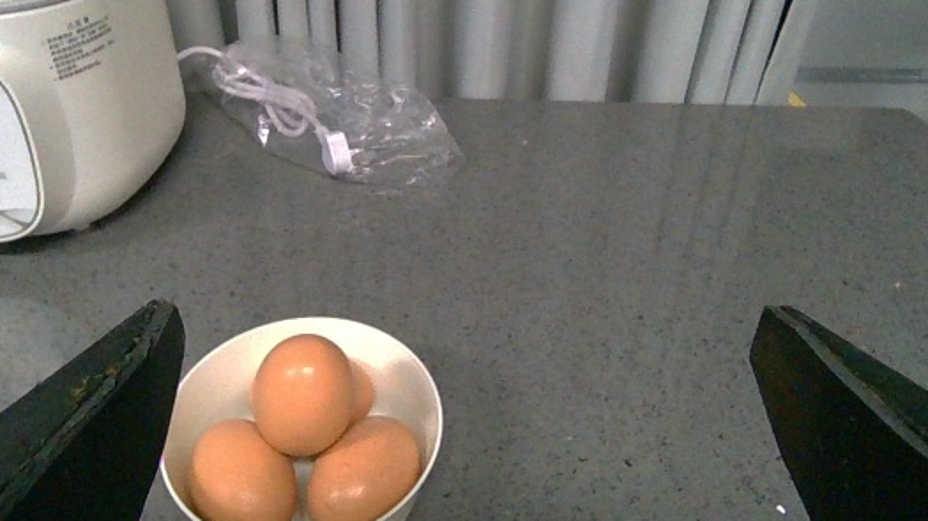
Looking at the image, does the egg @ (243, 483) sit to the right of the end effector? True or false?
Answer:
False.
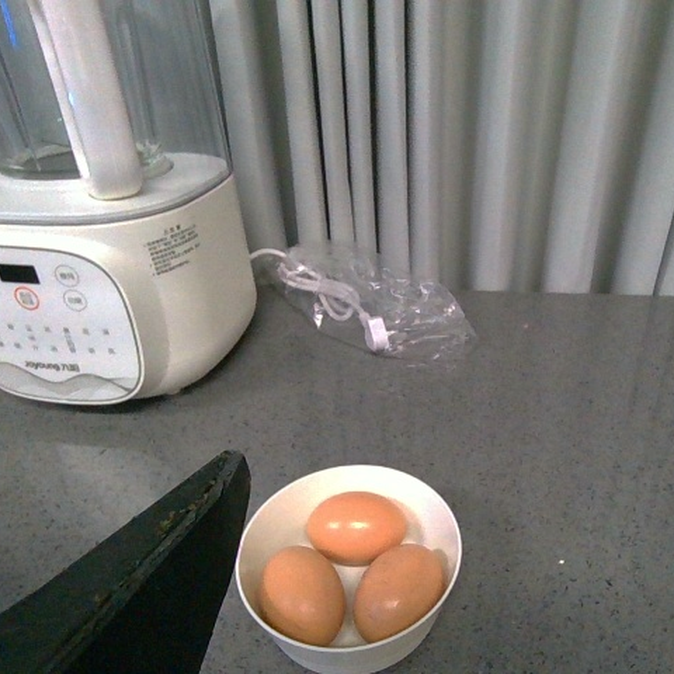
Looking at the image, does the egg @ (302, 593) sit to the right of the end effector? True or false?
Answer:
False.
